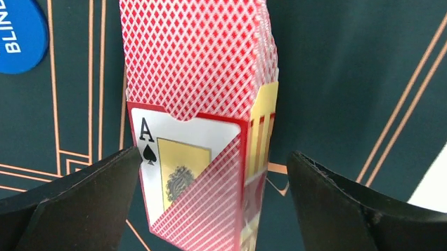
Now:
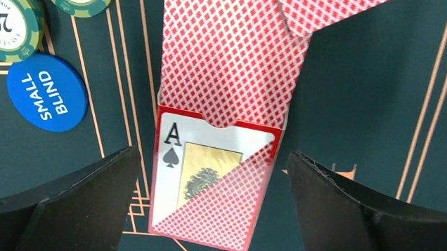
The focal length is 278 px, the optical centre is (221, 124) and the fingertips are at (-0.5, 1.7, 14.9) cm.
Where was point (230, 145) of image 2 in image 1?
[198, 140]
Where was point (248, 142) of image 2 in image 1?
[214, 137]
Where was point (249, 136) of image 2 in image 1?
[213, 129]
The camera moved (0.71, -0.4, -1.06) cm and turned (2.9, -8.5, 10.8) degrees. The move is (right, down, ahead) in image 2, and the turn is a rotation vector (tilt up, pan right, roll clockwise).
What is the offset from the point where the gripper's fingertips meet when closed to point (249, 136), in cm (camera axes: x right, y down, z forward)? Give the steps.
Match in image 1: (213, 129)
Lens distortion: small
With the camera's turn undone = (213, 129) rotated by (-2.9, 8.5, -10.8) degrees = (257, 141)
Parallax in x = 257 - 249 = 8 px, too small to triangulate
Depth ≈ 14.1 cm
Right of the camera = (x - centre x) · depth / focal length = (249 - 221) · 14.1 / 278 = 1.4 cm
Down from the camera = (y - centre y) · depth / focal length = (136 - 124) · 14.1 / 278 = 0.6 cm
Offset = (right, down, depth) - fingertips = (1.4, 0.6, 14.1) - (-0.5, 1.7, 14.9) = (1.9, -1.1, -0.8) cm
Between the fingers? maybe
